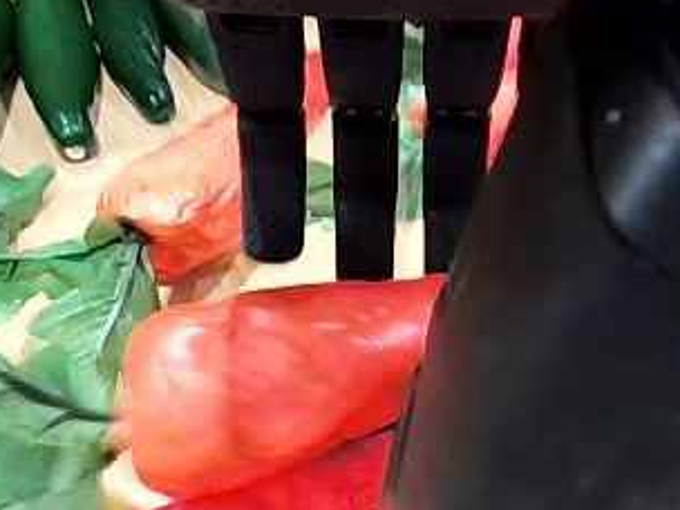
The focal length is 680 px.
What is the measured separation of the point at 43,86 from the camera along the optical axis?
0.329m

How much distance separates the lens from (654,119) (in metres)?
0.047

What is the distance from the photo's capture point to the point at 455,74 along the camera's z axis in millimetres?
137

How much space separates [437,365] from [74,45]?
0.317 meters

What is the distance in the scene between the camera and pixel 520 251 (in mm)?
60

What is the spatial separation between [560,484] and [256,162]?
9.8 cm

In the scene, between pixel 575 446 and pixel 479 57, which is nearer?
pixel 575 446

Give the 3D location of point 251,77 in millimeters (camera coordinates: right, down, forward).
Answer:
(-17, -35, 133)

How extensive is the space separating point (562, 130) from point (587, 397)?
0.026m

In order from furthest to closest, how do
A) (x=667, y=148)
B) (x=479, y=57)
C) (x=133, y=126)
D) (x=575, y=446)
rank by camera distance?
1. (x=133, y=126)
2. (x=479, y=57)
3. (x=575, y=446)
4. (x=667, y=148)

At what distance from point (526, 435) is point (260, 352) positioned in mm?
80

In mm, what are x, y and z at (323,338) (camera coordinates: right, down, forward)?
(-3, 17, 144)

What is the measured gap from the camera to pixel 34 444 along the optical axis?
0.592 ft

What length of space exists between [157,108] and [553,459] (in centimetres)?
30.6

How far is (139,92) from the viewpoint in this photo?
1.123 feet

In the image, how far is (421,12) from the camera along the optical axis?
0.263ft

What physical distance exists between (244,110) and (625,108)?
0.338 feet

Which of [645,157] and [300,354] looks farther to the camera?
[300,354]

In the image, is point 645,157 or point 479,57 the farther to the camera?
point 479,57

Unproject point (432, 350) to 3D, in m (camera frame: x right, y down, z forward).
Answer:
(0.011, 0.010, 0.076)

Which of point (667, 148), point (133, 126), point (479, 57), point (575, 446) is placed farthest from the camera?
point (133, 126)

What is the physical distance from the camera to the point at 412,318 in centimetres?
15.2

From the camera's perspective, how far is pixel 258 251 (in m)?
0.161
